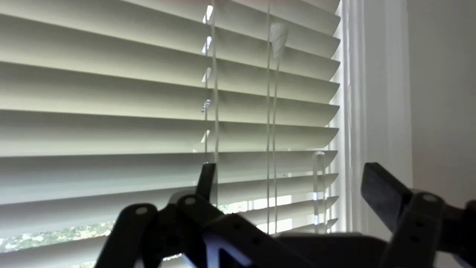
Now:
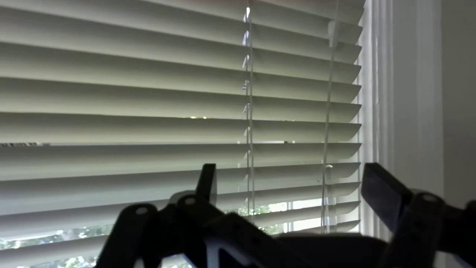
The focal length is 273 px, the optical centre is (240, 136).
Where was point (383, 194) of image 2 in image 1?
on the gripper
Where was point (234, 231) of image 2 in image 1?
on the gripper
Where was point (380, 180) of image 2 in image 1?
on the gripper
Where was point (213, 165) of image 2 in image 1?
on the gripper
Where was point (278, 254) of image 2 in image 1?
on the gripper
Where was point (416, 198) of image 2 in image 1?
on the gripper
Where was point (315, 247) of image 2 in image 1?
on the gripper
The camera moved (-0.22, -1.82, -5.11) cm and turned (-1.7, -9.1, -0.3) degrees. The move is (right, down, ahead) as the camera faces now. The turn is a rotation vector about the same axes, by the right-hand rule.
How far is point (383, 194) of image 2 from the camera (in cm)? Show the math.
Same point in image 1: it moves with the camera, so can't triangulate
Depth ≈ 13.7 cm
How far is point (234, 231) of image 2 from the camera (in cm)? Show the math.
Same point in image 1: it moves with the camera, so can't triangulate
Depth ≈ 8.8 cm
